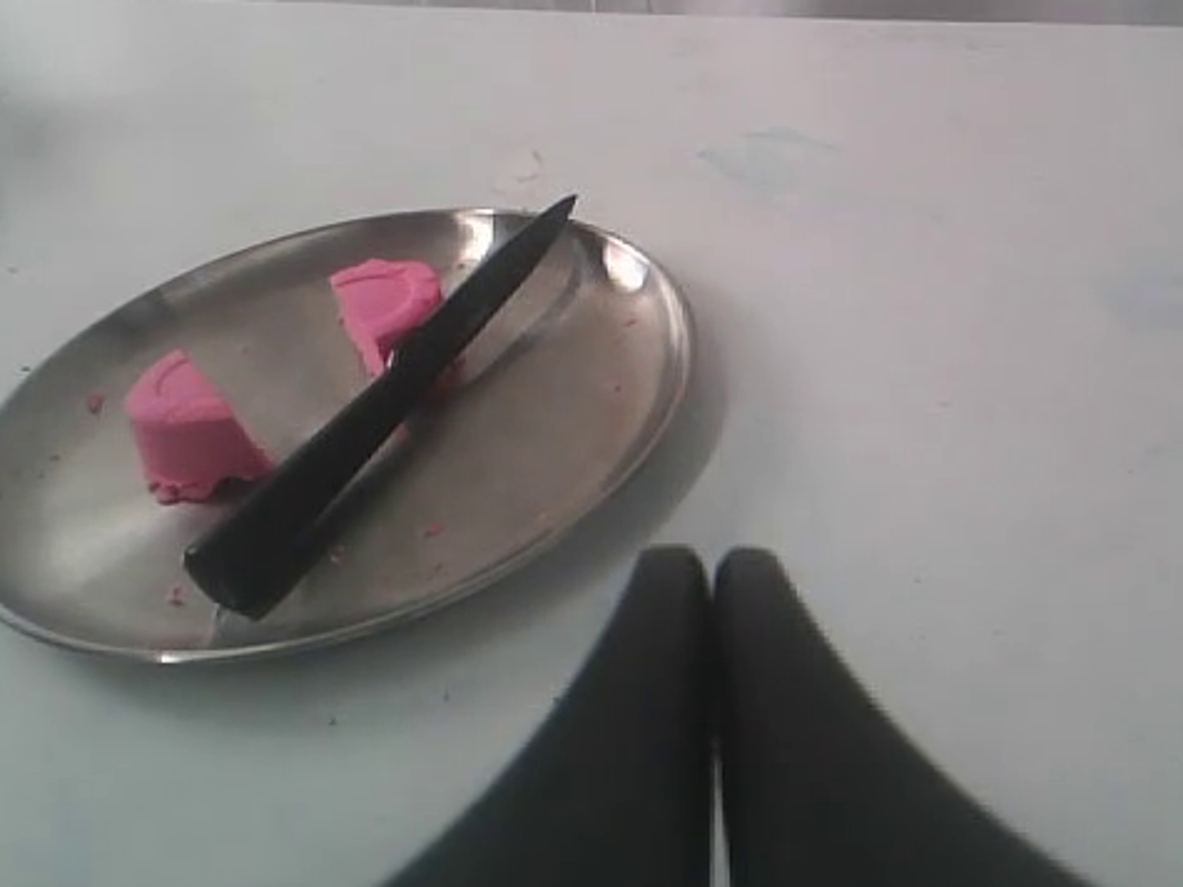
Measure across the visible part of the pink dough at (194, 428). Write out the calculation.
Real span ≈ 3.4 cm
Edge pixels: (143, 467), (227, 405)
Span in pixels = √((227 − 143)² + (467 − 405)²) = 104 px
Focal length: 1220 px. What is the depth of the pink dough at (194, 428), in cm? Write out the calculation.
Distance from the camera = focal length × real span / span in pixels = 1220 × 3.4 / 104 = 39.9 cm
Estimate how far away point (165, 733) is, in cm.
32.8
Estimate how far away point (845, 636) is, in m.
0.33
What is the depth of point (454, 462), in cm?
40.7
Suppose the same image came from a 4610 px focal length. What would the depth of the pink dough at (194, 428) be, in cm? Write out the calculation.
Distance from the camera = focal length × real span / span in pixels = 4610 × 3.4 / 104 = 150.7 cm
